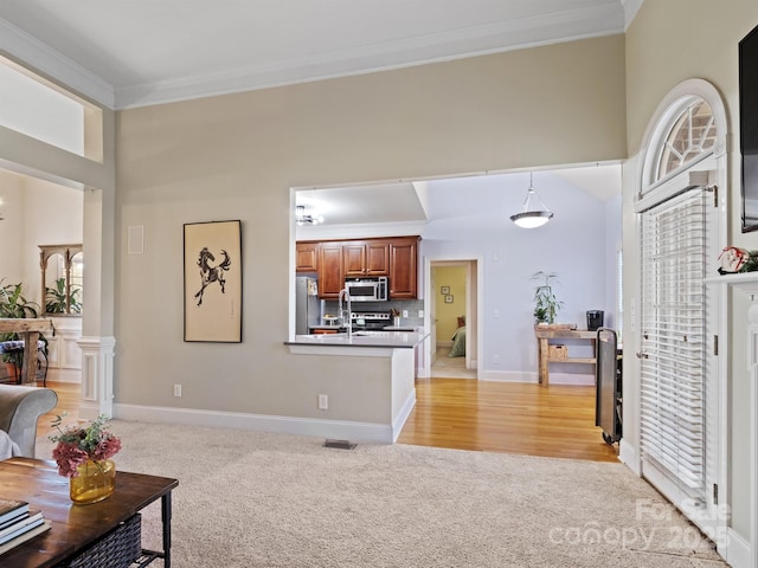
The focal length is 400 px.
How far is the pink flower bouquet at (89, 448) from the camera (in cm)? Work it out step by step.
Endpoints: (50, 441), (121, 441)
Real size ≈ 26.9 cm
Size in the image = 121 - 50 = 71 px
Depth = focal length · real size / size in the image = 400 · 26.9 / 71 = 151.5 cm
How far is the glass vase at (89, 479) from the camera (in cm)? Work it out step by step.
Endpoints: (69, 481), (115, 481)
Real size ≈ 17.5 cm
Size in the image = 115 - 69 = 46 px
Depth = focal length · real size / size in the image = 400 · 17.5 / 46 = 152.2 cm
